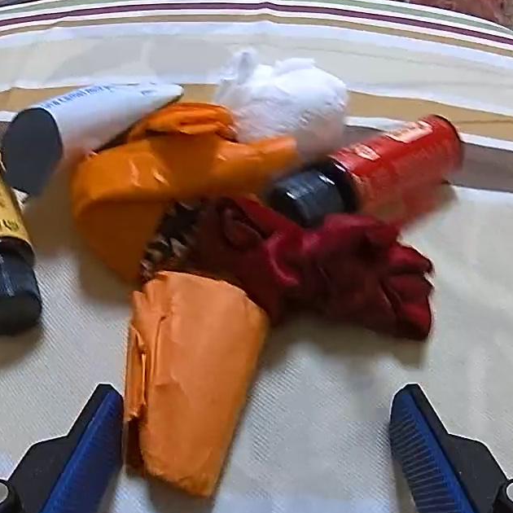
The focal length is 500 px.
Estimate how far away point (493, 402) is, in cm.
12.4
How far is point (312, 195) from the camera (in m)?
0.14
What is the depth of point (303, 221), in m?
0.14
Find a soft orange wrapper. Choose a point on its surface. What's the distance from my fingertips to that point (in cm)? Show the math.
Where the fingertips would meet: at (264, 408), depth ~ 12.9 cm
Soft orange wrapper: at (190, 388), depth ~ 10.7 cm
Ahead = object depth - fingertip depth = 10.7 - 12.9 = -2.2 cm
Right of the fingertips ~ -1.6 cm
Down from the fingertips ~ -1.1 cm
Distance = sqrt(ahead**2 + right**2 + down**2) = sqrt((-2.2)**2 + (-1.6)**2 + (-1.1)**2) = 2.9 cm
